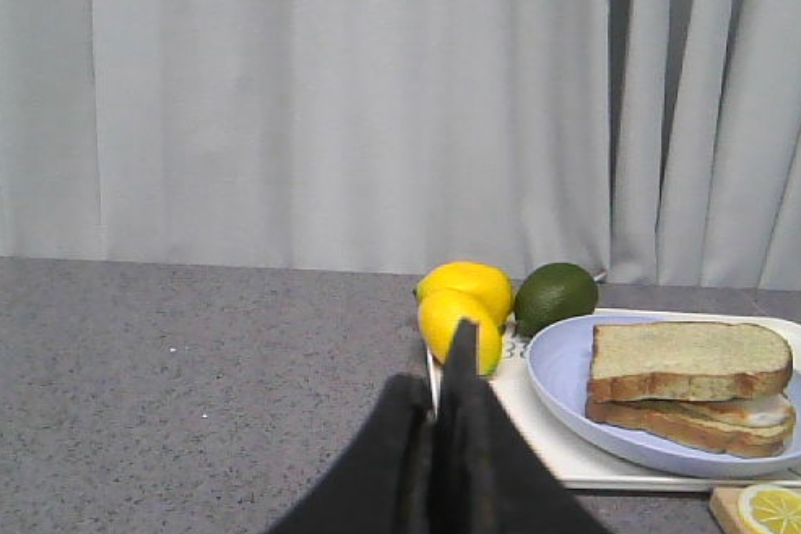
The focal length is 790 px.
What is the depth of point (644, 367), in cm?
57.3
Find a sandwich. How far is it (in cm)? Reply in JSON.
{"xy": [699, 385], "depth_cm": 55.5}
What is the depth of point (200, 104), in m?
0.751
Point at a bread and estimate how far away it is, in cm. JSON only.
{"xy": [657, 361], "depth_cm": 58.2}
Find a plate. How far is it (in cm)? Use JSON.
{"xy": [559, 353], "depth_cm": 67.1}
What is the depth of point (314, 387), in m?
0.618
